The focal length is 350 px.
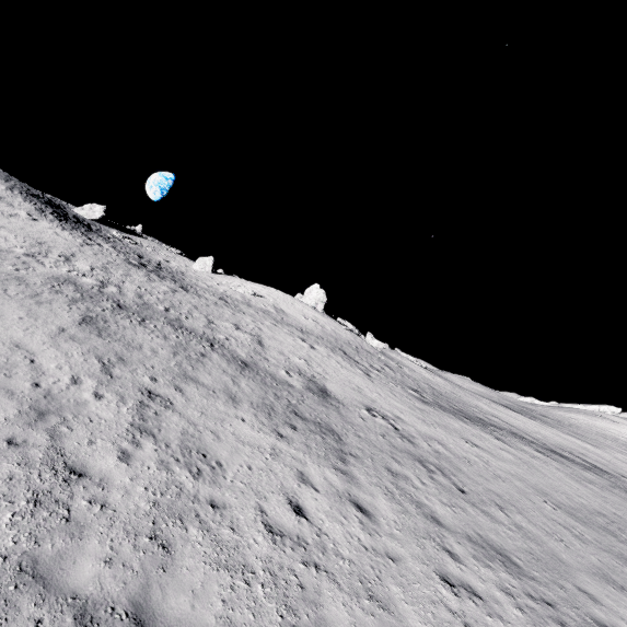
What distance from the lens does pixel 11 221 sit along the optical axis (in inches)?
1028

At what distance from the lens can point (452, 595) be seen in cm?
740

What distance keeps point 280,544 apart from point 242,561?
0.98 metres

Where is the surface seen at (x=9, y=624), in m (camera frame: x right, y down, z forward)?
(-3.57, 3.66, 4.01)

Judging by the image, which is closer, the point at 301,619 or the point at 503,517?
the point at 301,619

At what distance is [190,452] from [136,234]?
48986 mm

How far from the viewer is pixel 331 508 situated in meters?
8.69

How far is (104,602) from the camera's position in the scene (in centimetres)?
468

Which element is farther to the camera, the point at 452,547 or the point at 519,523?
the point at 519,523

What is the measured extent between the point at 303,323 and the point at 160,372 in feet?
76.8

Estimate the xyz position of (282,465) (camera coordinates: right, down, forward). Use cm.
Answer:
(-87, 427, 972)

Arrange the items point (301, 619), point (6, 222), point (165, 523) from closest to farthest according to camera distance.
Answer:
point (301, 619) → point (165, 523) → point (6, 222)

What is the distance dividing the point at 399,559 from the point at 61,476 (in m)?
7.23

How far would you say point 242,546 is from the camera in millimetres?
6518

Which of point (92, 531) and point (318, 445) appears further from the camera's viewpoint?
point (318, 445)

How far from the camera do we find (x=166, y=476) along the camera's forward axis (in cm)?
753

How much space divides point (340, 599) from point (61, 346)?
10902 mm

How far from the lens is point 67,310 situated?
1448 cm

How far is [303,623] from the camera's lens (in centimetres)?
554

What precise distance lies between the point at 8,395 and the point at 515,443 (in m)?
25.9

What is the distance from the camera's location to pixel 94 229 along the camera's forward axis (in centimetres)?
3964

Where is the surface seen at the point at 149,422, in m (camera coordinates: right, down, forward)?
(-4.38, 2.93, 9.21)

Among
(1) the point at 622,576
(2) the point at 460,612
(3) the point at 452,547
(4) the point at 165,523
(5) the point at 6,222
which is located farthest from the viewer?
(5) the point at 6,222
